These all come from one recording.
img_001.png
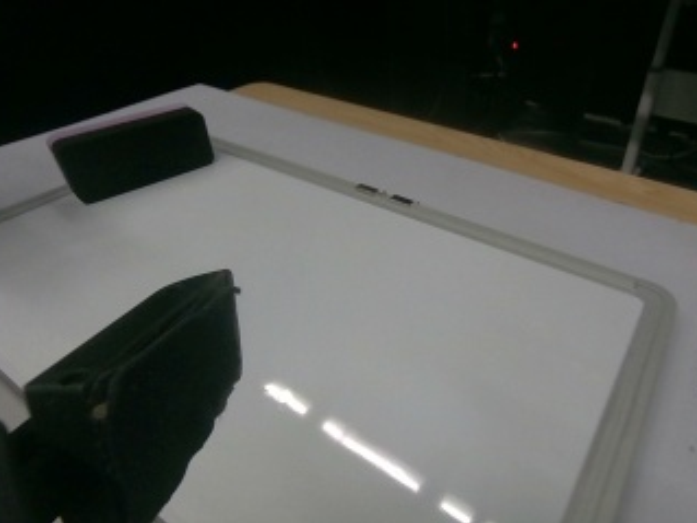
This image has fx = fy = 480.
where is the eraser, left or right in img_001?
Left.
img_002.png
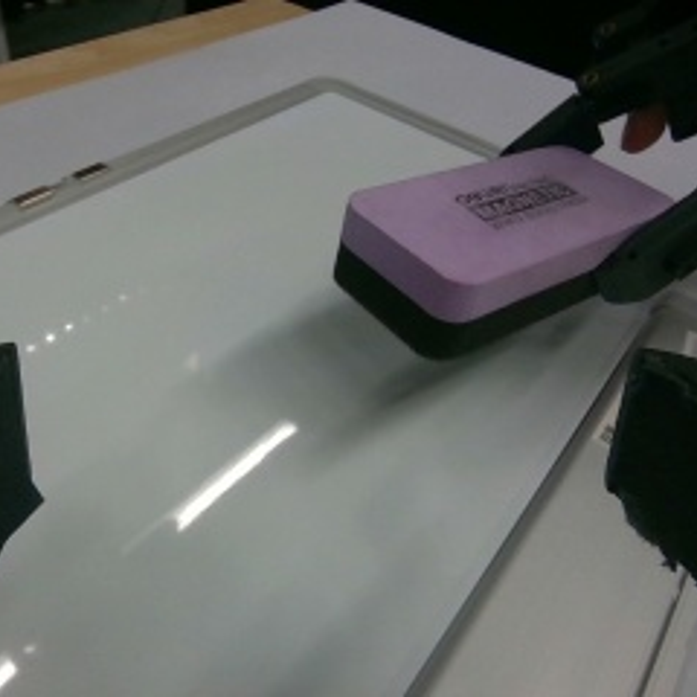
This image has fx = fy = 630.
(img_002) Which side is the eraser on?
Right.
